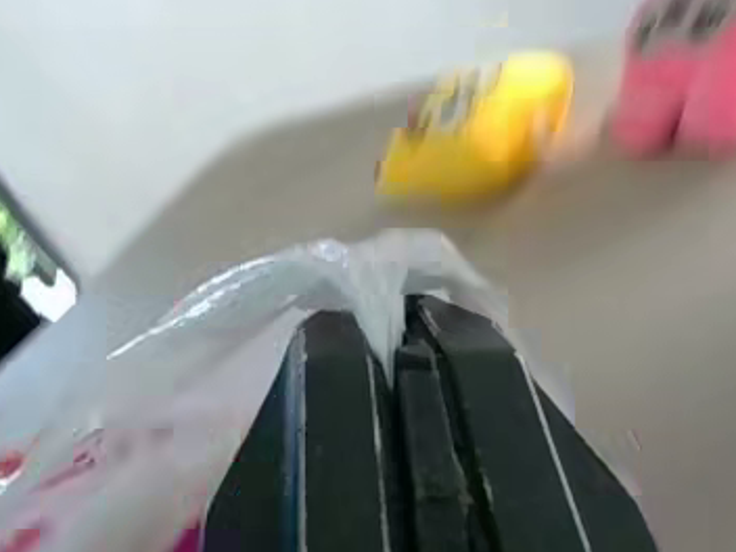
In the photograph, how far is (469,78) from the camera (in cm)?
48.0

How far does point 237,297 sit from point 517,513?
0.068 m

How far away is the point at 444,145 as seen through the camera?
1.437ft

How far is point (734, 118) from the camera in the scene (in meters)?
0.346

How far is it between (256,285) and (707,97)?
0.296 meters

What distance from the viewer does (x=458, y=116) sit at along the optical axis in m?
0.442

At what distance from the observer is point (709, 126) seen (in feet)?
1.151

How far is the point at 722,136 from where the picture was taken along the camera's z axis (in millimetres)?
344

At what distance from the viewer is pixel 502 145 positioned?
1.386 ft

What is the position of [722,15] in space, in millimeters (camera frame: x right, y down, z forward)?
(154, -114, 369)

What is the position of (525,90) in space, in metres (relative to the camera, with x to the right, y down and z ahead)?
(0.083, -0.098, 0.444)

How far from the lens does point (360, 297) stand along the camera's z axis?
0.095 m

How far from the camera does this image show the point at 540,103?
442 millimetres

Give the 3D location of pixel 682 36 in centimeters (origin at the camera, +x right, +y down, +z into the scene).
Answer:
(14.0, -10.8, 38.0)
